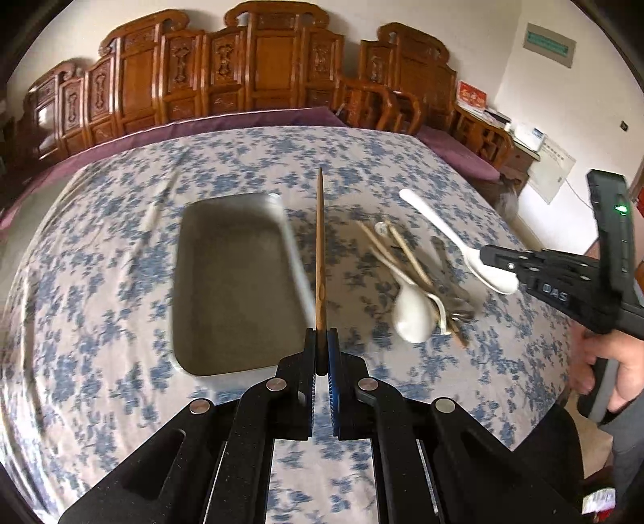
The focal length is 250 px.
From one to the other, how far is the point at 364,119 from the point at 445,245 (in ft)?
2.47

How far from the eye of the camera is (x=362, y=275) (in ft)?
0.97

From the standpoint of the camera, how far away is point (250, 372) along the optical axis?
0.532 ft

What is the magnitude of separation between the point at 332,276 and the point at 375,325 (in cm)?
7.6

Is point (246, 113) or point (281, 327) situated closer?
point (281, 327)

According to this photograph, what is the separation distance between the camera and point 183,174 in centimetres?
39.1

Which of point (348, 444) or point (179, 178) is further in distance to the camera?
point (179, 178)

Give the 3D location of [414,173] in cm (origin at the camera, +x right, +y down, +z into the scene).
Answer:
(21.2, -23.0, 50.5)

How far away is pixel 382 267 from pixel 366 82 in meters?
0.89

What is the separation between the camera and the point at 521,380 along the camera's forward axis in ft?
0.74

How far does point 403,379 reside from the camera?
22.3 cm

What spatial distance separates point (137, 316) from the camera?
0.714 ft

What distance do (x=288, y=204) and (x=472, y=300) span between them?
0.30 metres

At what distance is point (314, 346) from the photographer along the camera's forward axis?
4.05 inches

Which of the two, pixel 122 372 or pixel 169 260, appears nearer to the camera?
pixel 122 372

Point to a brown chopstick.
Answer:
(319,250)

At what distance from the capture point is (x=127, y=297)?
0.748 feet

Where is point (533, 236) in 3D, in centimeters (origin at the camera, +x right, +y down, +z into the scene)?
(154.4, -27.7, 130.2)
